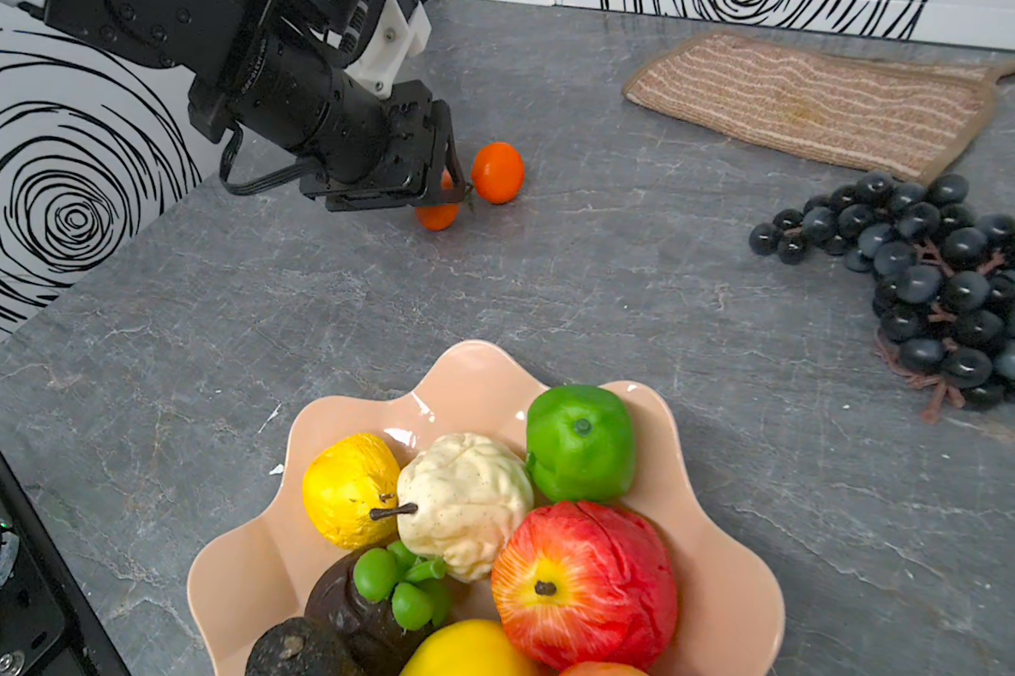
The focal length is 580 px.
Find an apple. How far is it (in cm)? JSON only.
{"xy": [585, 583], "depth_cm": 21.2}
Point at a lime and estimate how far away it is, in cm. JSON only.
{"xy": [579, 443], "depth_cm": 23.1}
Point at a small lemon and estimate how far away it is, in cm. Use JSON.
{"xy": [348, 489], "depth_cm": 27.5}
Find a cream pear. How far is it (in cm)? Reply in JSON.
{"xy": [464, 499], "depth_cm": 24.2}
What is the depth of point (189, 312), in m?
0.51
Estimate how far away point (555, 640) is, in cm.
21.4
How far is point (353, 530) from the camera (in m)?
0.28
